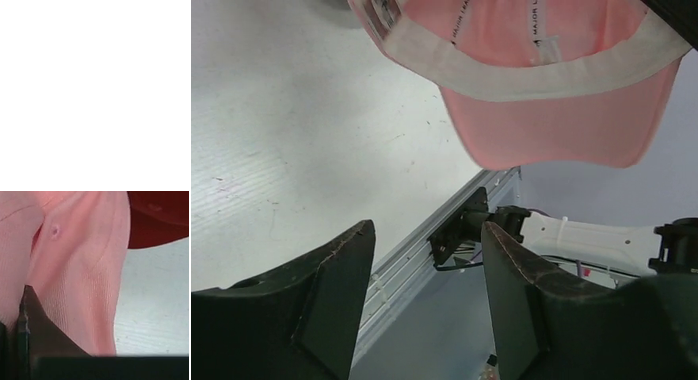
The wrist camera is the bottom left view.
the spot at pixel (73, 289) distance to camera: 17.3 cm.
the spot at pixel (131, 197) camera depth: 26.9 cm.
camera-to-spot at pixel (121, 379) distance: 3.4 cm.
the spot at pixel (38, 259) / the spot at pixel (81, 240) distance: 2.5 cm.
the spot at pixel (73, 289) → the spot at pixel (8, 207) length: 5.9 cm.
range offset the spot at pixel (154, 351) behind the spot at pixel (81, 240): 29.4 cm.
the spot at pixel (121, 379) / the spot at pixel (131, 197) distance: 24.8 cm.
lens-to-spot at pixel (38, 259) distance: 16.8 cm.
